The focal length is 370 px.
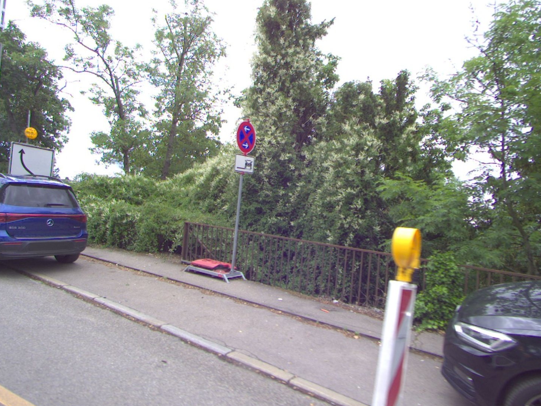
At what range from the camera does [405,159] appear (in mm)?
10155

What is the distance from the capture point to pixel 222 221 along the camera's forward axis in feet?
30.9

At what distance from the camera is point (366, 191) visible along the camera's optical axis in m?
8.20

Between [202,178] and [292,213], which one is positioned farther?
[202,178]

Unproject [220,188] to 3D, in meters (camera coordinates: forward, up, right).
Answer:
(11.75, 0.44, -1.59)

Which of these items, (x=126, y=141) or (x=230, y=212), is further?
(x=126, y=141)

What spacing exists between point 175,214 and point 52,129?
1221 centimetres

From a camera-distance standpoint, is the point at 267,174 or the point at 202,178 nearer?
the point at 267,174

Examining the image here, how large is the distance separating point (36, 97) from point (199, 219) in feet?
40.7

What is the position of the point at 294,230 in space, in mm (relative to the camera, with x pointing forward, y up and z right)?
(9412, -675, 628)

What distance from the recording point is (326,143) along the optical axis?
10415 millimetres

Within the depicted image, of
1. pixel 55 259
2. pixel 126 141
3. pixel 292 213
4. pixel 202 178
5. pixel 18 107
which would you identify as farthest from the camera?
pixel 18 107

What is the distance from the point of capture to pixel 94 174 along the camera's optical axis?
11.6 metres

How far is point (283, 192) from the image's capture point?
9.56m

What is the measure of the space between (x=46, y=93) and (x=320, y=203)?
15.5 metres

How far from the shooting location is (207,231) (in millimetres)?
9374

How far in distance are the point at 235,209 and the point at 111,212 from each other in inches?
127

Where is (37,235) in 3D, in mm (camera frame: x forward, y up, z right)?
(6365, -540, -3981)

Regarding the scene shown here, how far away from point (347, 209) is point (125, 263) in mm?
4906

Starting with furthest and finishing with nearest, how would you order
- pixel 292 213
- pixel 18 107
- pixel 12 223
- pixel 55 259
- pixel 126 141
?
pixel 18 107 → pixel 126 141 → pixel 292 213 → pixel 55 259 → pixel 12 223

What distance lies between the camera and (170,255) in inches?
385

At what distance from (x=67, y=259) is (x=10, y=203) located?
5.36 feet

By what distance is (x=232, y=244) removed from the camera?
760cm
